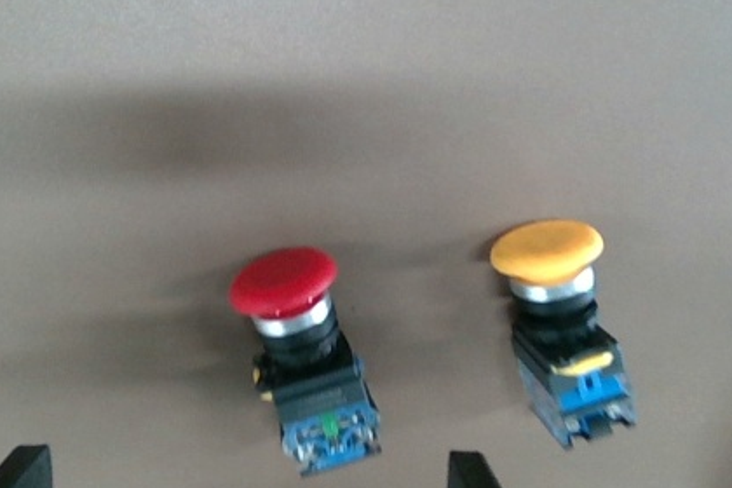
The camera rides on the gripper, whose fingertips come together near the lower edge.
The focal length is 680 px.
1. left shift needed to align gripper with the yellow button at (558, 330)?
no
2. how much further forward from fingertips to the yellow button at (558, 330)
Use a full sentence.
Along where the gripper points, the separation between its tips and the yellow button at (558, 330) is 3.2in.
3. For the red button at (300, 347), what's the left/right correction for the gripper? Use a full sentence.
The side offset from the fingertips to the red button at (300, 347) works out to 0.5in to the right.
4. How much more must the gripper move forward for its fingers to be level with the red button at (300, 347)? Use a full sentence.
The remaining forward travel before the fingers are even with the red button at (300, 347) is 2.9in.
